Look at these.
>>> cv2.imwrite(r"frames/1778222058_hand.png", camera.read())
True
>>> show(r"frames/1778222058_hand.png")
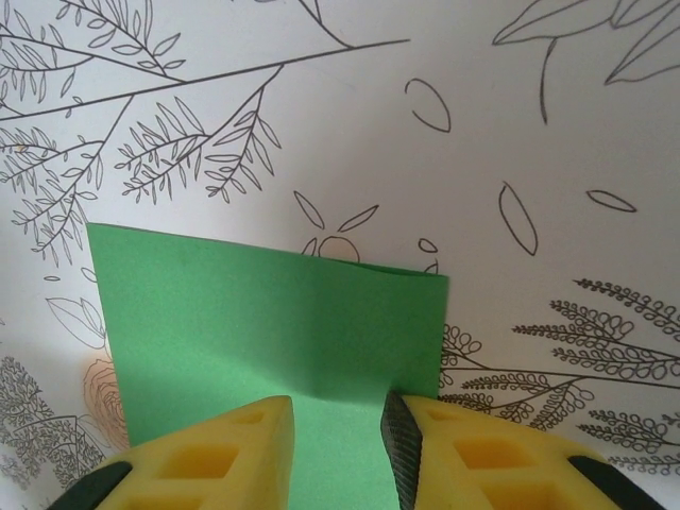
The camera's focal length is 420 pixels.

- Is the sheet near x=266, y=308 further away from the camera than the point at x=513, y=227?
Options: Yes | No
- Yes
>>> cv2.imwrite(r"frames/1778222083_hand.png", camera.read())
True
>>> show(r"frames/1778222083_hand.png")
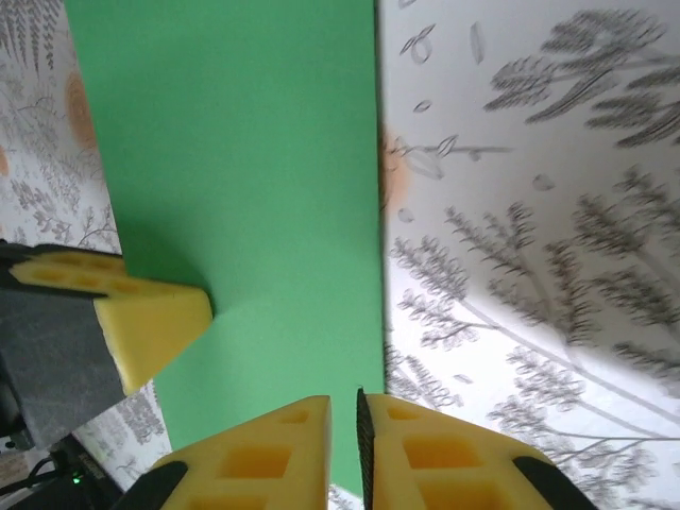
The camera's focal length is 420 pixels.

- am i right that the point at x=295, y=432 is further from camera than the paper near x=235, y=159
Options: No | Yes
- No
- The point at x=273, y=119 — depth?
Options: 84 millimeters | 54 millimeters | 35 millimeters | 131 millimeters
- 131 millimeters
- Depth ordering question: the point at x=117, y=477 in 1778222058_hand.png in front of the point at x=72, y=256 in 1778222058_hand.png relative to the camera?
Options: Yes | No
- Yes
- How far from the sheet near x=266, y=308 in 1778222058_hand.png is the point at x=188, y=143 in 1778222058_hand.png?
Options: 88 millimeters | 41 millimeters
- 41 millimeters
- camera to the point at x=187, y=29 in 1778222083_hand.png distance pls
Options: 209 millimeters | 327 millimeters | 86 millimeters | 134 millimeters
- 134 millimeters
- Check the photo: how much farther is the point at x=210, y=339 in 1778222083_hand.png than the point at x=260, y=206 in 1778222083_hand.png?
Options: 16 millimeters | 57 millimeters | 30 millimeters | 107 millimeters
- 30 millimeters
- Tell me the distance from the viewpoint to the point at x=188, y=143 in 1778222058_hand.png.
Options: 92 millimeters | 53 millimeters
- 92 millimeters
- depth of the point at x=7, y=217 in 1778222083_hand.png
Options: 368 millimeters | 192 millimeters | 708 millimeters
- 368 millimeters
